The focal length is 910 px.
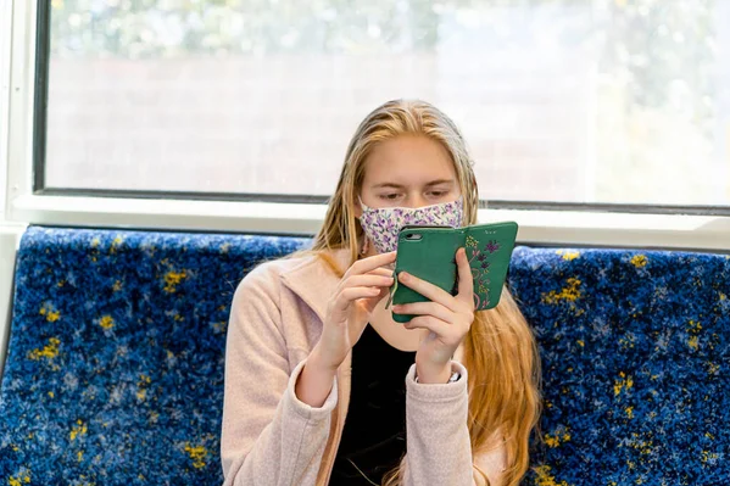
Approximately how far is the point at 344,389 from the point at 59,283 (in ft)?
2.42

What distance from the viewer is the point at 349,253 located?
1.60m

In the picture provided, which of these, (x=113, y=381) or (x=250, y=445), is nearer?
(x=250, y=445)

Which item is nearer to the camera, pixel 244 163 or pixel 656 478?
pixel 656 478

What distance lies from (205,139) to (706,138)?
1.06m

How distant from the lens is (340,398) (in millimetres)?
1514

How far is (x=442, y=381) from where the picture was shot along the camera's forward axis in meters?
1.37

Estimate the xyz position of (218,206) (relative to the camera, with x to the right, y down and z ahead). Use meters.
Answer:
(-0.32, -0.08, 1.96)

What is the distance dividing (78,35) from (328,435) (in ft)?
3.85

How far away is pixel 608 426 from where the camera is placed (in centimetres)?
166

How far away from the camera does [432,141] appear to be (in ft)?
4.97

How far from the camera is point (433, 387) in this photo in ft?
4.43

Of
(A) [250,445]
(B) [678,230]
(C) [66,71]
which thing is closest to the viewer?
(A) [250,445]

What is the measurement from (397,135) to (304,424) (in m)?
0.50

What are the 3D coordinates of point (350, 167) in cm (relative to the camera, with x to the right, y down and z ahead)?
(-2, -13, 154)

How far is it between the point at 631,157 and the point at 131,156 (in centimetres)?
110

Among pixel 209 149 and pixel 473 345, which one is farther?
pixel 209 149

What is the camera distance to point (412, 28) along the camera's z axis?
1.90 meters

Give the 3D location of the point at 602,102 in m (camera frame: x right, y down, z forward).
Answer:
(0.48, -0.28, 1.83)

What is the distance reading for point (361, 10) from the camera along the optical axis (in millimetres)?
1922

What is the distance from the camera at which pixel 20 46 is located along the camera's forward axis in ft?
6.65

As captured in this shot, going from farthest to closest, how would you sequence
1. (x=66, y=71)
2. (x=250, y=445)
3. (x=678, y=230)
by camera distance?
1. (x=66, y=71)
2. (x=678, y=230)
3. (x=250, y=445)

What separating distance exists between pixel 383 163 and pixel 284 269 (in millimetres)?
267
